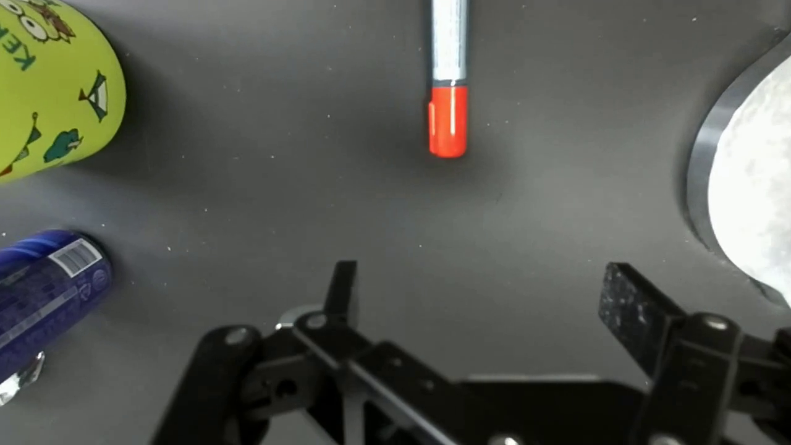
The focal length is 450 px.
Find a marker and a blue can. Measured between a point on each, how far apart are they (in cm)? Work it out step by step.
Marker: at (452, 31), depth ~ 22.0 cm
Blue can: at (56, 271), depth ~ 22.9 cm
Gap across the image ~ 23.1 cm
Depth gap = 22.9 - 22.0 = 0.9 cm
Straight-line distance = sqrt(gap across the image**2 + depth gap**2) = sqrt(23.1**2 + 0.9**2) = 23.1 cm
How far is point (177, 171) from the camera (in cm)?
25.4
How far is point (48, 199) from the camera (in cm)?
25.8
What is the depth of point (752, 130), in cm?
23.3
